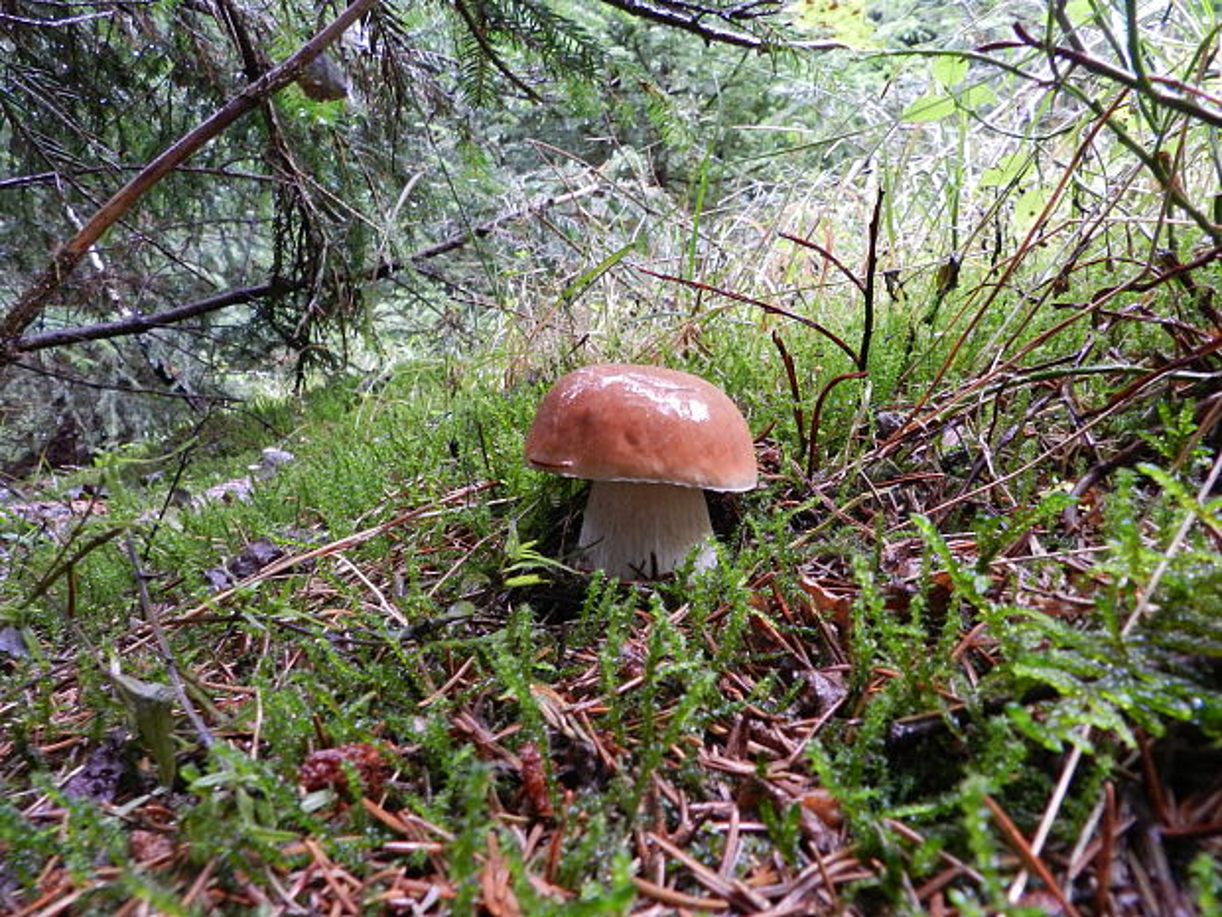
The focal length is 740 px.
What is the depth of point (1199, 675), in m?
0.171
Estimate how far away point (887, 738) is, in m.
0.196
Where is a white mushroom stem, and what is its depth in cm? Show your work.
Position in the image: (645, 529)
Edges: (582, 529), (712, 529)
Size in the image = 712 − 582 = 130 px
True size ≈ 5.3 cm
Depth = focal length × true size / size in the image = 740 × 5.3 / 130 = 30.2 cm
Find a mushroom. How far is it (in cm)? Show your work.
Position in the image: (643, 462)
Edges: (580, 369), (712, 564)
Size in the image = √((712 − 580)² + (564 − 369)²) = 235 px
True size ≈ 8.8 cm
Depth = focal length × true size / size in the image = 740 × 8.8 / 235 = 27.7 cm
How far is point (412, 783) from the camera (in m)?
0.204
